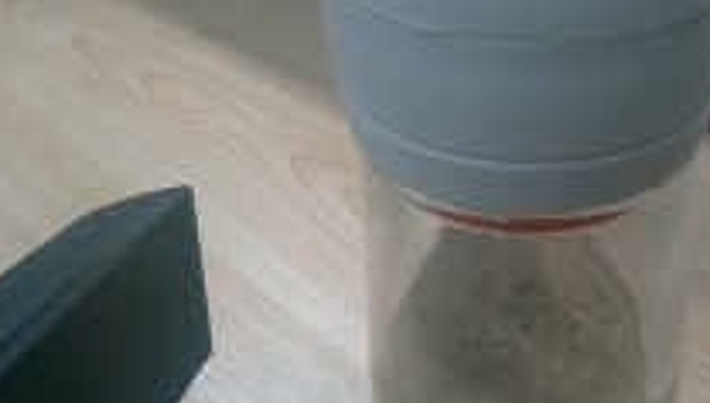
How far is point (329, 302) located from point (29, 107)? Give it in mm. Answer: 174 mm
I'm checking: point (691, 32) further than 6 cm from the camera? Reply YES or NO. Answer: YES
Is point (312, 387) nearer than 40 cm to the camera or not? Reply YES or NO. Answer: YES
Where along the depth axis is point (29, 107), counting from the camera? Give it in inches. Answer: 12.8 in
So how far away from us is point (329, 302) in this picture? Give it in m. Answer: 0.222 m
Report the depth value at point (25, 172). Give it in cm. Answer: 29.2 cm
